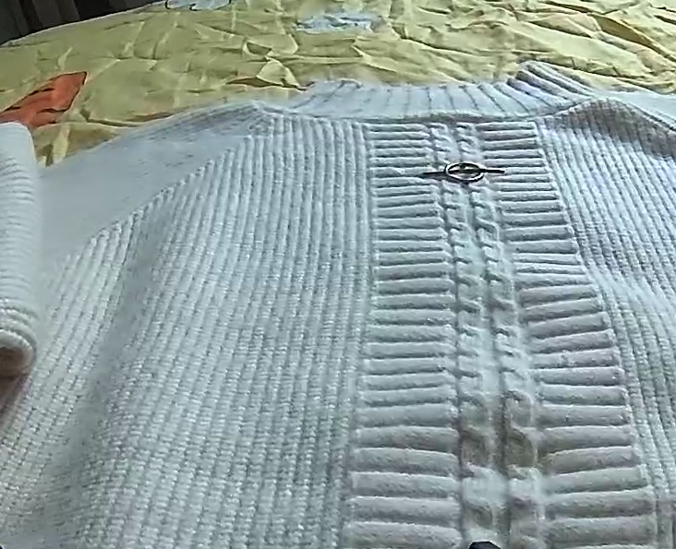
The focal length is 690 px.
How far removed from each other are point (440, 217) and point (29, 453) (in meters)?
0.19

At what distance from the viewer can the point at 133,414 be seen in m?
0.21

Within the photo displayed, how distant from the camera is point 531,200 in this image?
297 mm

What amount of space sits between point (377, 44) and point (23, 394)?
369 millimetres

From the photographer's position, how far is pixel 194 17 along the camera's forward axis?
642 mm

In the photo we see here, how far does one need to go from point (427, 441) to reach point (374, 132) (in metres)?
0.20

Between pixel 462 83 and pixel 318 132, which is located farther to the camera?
pixel 462 83

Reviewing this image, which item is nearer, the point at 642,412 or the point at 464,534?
the point at 464,534

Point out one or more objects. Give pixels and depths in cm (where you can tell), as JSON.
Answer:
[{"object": "cable-knit panel", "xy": [500, 363]}, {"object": "cream knitted sweater", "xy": [246, 344], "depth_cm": 23.9}, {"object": "small metal ornament", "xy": [463, 173], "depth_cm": 32.0}]

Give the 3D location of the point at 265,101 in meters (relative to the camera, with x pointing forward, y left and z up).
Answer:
(0.400, 0.040, 0.103)

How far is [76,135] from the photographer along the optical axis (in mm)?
429

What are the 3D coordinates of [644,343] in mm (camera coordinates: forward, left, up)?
(217, -104, -20)

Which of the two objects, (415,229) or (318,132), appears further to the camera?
(318,132)

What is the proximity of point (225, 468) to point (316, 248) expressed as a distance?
0.374ft

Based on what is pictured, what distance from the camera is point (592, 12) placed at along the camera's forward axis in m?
0.54

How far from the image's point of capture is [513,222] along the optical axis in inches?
11.30

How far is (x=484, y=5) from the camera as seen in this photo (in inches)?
22.32

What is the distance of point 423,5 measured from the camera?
58.1 cm
